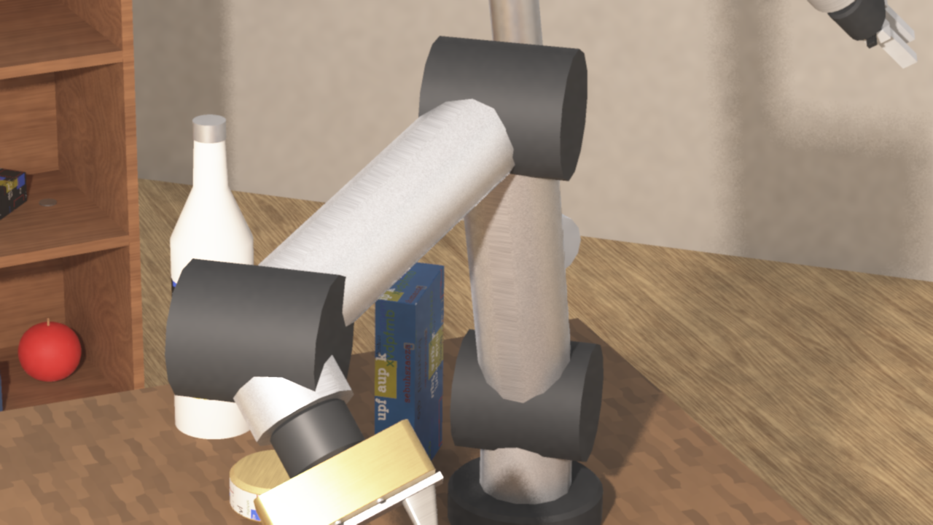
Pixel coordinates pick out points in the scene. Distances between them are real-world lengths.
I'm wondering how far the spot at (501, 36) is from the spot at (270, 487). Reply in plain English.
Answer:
Roughly 0.47 m in a straight line.
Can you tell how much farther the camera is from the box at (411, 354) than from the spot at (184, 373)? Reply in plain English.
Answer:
by 0.44 m
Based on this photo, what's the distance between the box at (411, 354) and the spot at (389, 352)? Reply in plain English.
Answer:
It's about 0.02 m.
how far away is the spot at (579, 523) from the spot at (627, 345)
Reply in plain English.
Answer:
Roughly 2.09 m.
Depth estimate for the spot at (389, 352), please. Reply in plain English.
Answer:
Roughly 2.45 m from the viewpoint.
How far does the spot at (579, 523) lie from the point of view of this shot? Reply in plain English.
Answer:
2.39 m, roughly.
